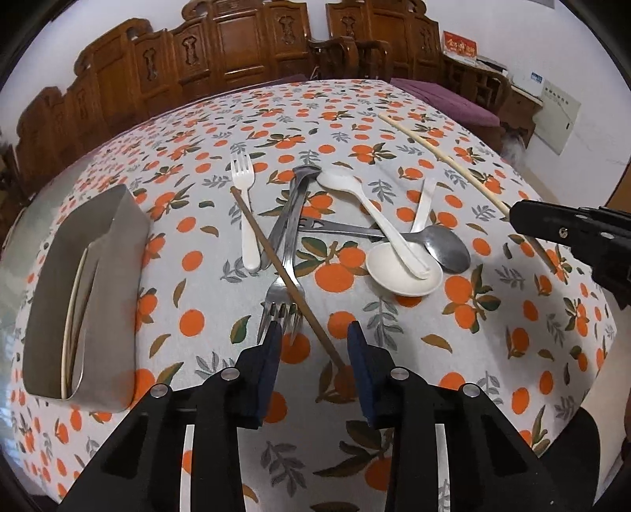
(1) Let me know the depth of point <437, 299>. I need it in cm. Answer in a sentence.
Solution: Point <437, 299> has a depth from the camera of 16.2 cm.
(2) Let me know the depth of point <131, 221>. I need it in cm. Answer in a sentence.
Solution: Point <131, 221> has a depth from the camera of 17.7 cm.
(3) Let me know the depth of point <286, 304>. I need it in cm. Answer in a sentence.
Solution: Point <286, 304> has a depth from the camera of 16.4 cm.
